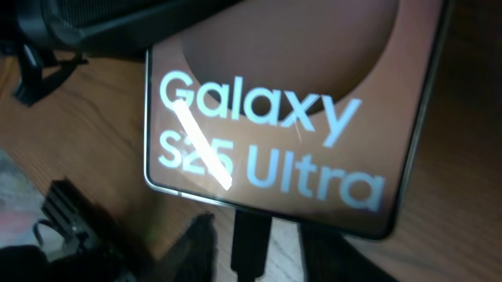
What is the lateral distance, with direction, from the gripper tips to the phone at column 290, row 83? Right by 11 mm
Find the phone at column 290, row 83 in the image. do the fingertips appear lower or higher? Lower
